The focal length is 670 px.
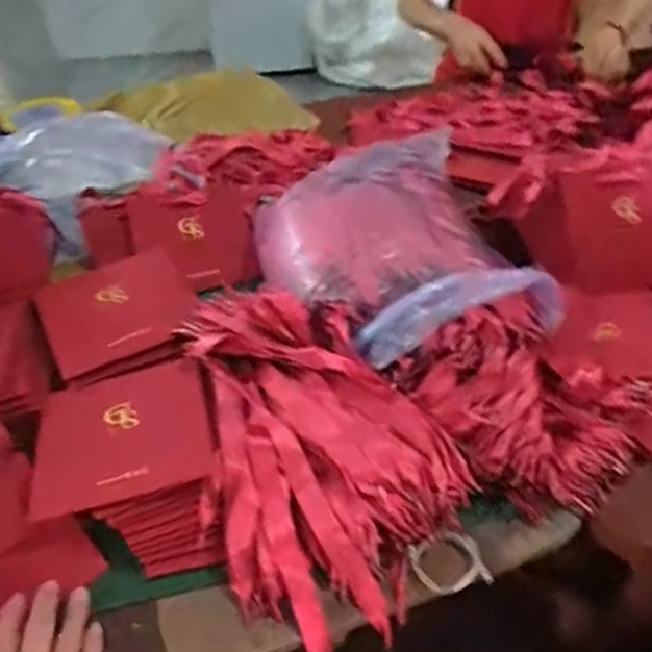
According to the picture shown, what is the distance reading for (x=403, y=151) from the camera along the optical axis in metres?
0.75

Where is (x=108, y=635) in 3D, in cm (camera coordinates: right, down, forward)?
(-15.6, 22.3, 48.4)

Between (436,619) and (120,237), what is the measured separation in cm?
70.8

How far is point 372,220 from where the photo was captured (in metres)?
0.73

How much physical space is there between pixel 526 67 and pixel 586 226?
55.3 cm

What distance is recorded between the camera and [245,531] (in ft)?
1.66

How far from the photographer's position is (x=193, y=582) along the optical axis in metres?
0.52

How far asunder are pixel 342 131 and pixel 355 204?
38.1cm

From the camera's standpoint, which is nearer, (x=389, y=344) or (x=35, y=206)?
(x=389, y=344)

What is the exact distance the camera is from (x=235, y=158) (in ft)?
3.06

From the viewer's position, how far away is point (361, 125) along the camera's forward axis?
3.565 ft

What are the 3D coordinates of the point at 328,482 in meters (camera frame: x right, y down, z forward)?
(0.002, 0.123, 0.530)

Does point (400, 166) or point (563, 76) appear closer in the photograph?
point (400, 166)

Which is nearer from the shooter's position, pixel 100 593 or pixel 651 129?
pixel 100 593

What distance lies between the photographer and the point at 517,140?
1002 millimetres

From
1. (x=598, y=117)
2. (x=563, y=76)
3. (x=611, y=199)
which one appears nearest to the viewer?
(x=611, y=199)

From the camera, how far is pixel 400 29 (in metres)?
1.97

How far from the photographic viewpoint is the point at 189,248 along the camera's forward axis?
857 mm

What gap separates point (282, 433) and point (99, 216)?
15.48 inches

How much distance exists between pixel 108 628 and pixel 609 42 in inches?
44.68

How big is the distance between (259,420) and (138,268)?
0.25 metres

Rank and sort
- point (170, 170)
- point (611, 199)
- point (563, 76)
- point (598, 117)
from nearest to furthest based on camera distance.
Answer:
point (611, 199), point (170, 170), point (598, 117), point (563, 76)

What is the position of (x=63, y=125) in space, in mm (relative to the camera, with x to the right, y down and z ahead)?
(-336, -256, 860)
